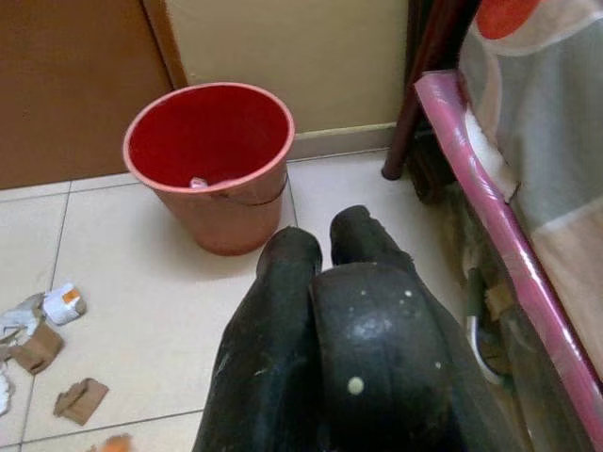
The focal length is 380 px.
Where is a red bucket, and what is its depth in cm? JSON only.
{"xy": [210, 160], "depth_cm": 85.1}
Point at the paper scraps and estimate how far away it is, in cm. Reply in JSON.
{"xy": [38, 348], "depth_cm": 71.8}
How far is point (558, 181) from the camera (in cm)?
42.0
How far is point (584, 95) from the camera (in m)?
0.39
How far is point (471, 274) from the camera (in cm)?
70.6
